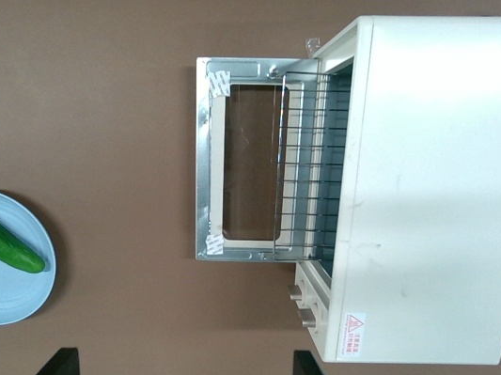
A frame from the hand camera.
| the small white sticker at (218, 79) from gripper fingertips (m) | 0.420 |
